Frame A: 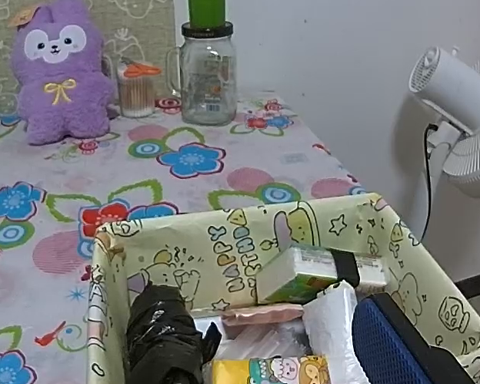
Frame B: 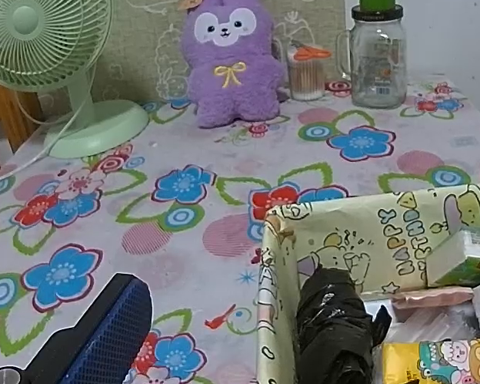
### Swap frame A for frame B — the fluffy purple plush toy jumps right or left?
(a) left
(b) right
b

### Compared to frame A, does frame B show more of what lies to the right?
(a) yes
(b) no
b

